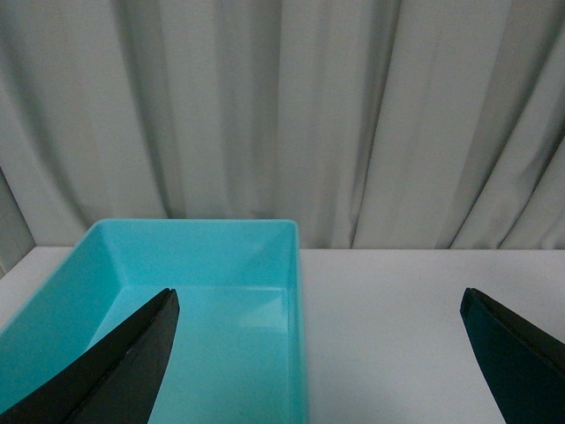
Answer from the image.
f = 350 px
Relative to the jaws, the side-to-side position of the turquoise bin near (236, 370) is 5.6 centimetres left.
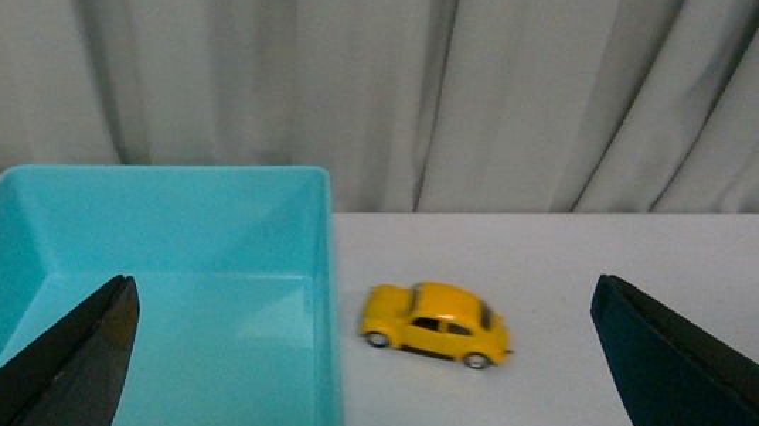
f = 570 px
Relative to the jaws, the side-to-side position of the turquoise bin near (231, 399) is 5.7 centimetres left.
